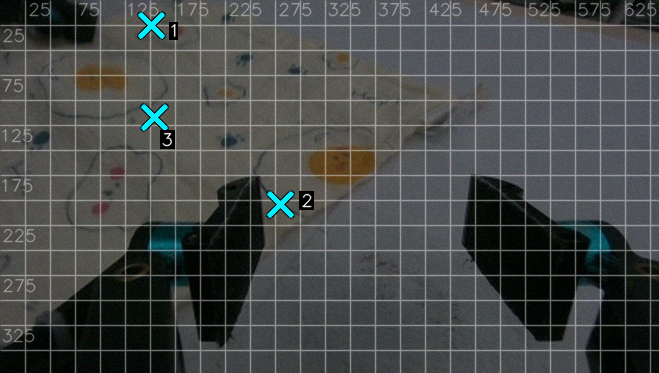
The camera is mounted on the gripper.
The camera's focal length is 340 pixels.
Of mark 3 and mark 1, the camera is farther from mark 1.
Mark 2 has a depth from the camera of 17.6 cm.
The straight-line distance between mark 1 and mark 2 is 25.0 cm.
